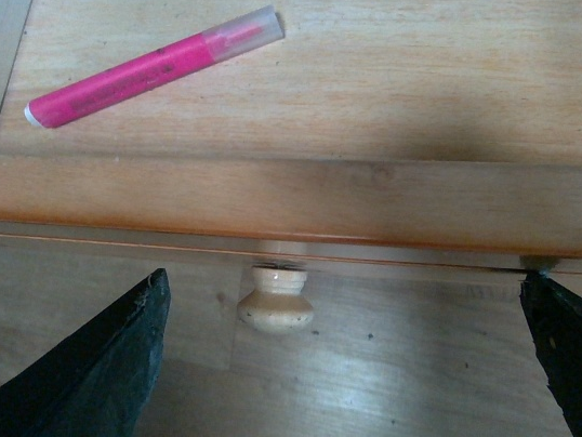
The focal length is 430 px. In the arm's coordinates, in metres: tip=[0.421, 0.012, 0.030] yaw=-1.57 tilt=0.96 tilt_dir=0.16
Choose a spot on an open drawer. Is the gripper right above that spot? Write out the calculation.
Open drawer: at (303, 208)
Going straight down, the gripper lands at: (336, 279)
Error right in the picture ~ -0.001 m
Error up in the picture ~ 0.007 m
Picture right, in the arm's axes = (cos(yaw), sin(yaw)) = (cos(-1.57), sin(-1.57)) = (0.001, -1.000)
Picture up, in the arm's axes = (-sin(yaw), cos(yaw)) = (1.000, 0.001)
Move = error right * picture right + error up * picture up = -0.001 * (0.001, -1.000) + 0.007 * (1.000, 0.001) = (0.007, 0.001) m
New position = tip + move = (0.421, 0.012) + (0.007, 0.001) = (0.428, 0.013) m
Distance to move = sqrt(0.007**2 + 0.001**2) = 0.007 m
Lined up (within 0.02 m)? 0.007 < 0.02, so yes
